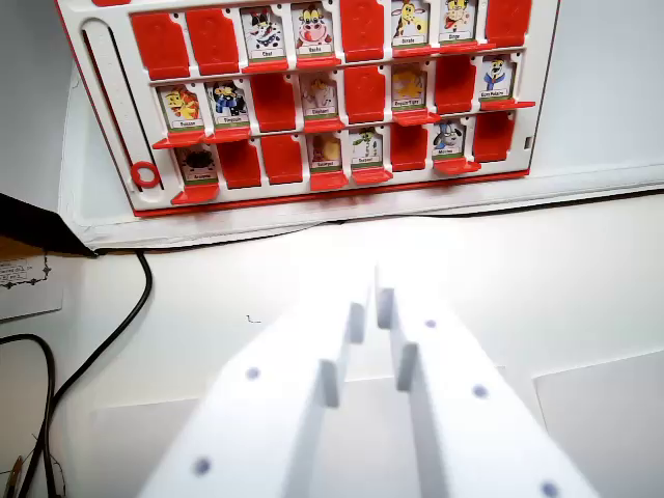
Please compute the straight-line distance between the white table at (208, 311) and pixel (206, 240). Report lengths in inches.
Answer:
2.2
Tell me the distance from the camera to the red-and-white plastic game board at (311, 99). Report lengths in inches.
Answer:
10.1
Estimate, in the real 3D scene, the distance from the red-and-white plastic game board at (311, 99) to pixel (404, 25). Report lengths in inches.
Answer:
3.0
How far away does the white table at (208, 311) sit from the point where this was shot, in inches?
Answer:
10.9
Between pixel (543, 407) and pixel (415, 48), how far is it, in inches?
Answer:
10.5
Work out how far pixel (148, 244) is from the camera's viewpoint. Report lengths in inches.
Answer:
11.1
